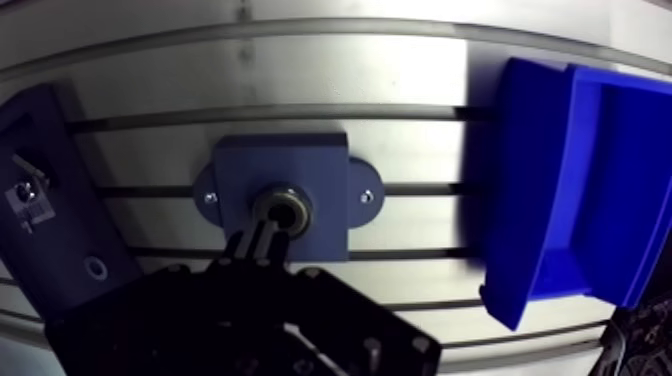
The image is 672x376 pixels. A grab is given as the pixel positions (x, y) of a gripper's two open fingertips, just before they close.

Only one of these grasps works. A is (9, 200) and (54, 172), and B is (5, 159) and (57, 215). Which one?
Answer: B

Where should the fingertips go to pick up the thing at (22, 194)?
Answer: [[13, 183], [46, 191]]

